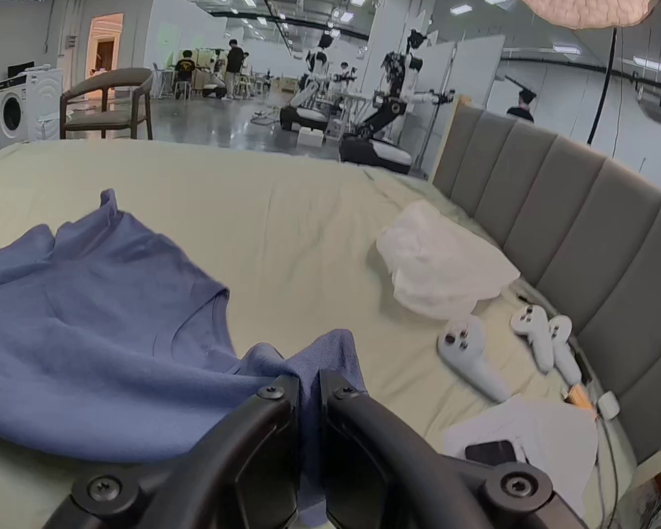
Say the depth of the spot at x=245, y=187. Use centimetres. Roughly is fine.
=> Approximately 63 centimetres.
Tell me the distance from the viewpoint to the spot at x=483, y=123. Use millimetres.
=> The spot at x=483, y=123 sits about 744 millimetres away.
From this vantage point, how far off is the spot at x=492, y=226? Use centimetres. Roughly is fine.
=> The spot at x=492, y=226 sits about 71 centimetres away.
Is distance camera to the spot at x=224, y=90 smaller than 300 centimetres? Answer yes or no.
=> no
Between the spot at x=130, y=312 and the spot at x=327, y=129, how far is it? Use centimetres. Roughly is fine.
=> Just about 408 centimetres.
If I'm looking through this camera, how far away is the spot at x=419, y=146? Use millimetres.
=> Depth: 3375 millimetres.
